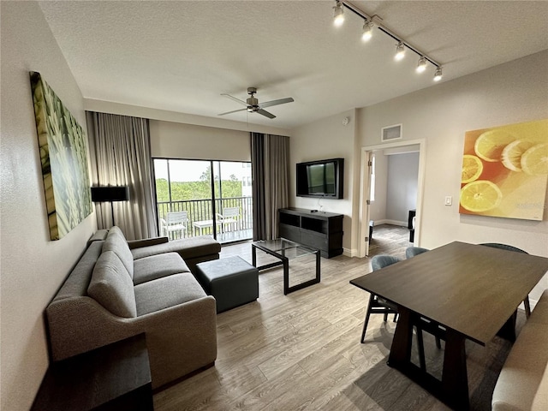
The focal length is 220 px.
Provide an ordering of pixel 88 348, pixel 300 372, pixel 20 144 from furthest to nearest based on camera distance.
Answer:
pixel 300 372 → pixel 88 348 → pixel 20 144

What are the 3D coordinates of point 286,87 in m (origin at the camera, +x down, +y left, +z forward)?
(-1.60, -0.17, 3.01)

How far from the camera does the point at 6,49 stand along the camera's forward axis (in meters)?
1.02

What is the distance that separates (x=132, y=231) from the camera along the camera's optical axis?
152 inches

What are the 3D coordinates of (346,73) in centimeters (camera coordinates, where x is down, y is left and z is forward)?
(-156, -85, 261)

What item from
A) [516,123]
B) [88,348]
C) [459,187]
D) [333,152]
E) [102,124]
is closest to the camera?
[88,348]

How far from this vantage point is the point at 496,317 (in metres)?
1.18

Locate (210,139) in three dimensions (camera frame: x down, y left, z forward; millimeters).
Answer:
(-1390, 1336, 4641)

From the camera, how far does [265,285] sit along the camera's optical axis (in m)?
3.10

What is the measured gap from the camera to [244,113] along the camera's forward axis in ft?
13.5

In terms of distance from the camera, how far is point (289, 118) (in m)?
4.50

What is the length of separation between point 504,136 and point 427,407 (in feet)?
9.10

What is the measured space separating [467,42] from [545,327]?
238 centimetres

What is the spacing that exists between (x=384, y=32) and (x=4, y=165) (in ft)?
8.57

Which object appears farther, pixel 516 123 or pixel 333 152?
pixel 333 152

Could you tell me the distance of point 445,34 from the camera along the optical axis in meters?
1.94

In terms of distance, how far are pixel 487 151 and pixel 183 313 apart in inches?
140

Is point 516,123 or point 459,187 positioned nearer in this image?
point 516,123

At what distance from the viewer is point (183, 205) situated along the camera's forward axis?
492 cm

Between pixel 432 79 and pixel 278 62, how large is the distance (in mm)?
2012

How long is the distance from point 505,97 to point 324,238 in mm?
2977

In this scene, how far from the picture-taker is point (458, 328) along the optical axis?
111 centimetres

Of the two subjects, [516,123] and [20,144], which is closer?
[20,144]
